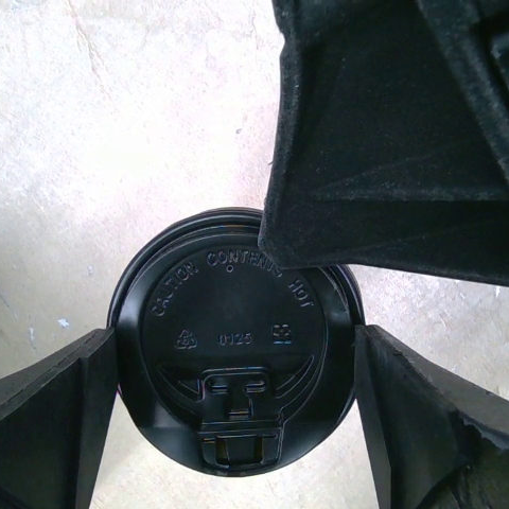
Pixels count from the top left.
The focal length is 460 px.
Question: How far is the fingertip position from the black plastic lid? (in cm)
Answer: 0.6 centimetres

